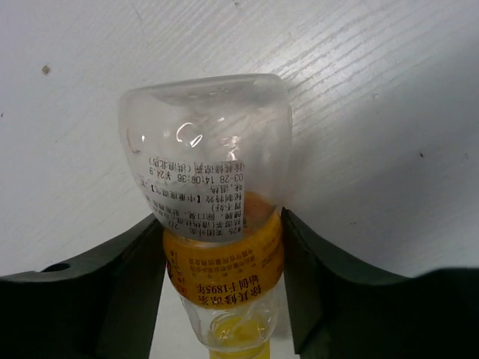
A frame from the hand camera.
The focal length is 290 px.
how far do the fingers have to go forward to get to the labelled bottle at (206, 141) 0.006 m
